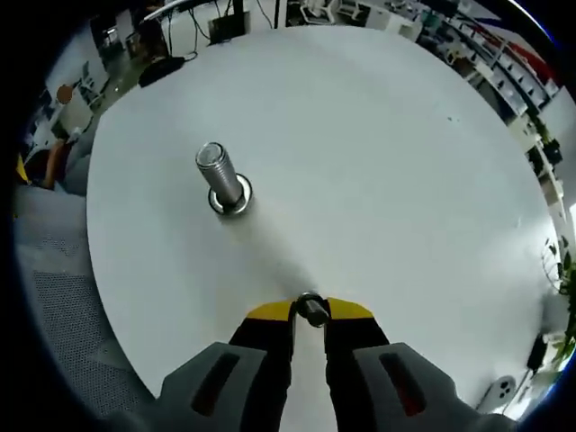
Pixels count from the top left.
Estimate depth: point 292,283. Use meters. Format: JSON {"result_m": 0.139}
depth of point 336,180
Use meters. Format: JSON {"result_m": 0.171}
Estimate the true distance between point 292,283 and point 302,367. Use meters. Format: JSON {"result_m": 0.073}
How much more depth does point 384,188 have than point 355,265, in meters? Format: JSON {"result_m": 0.027}
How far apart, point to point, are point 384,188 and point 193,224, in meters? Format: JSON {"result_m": 0.181}
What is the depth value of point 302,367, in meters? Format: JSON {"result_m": 0.116}
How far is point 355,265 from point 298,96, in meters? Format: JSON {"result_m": 0.209}
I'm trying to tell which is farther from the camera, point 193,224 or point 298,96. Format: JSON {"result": "point 298,96"}
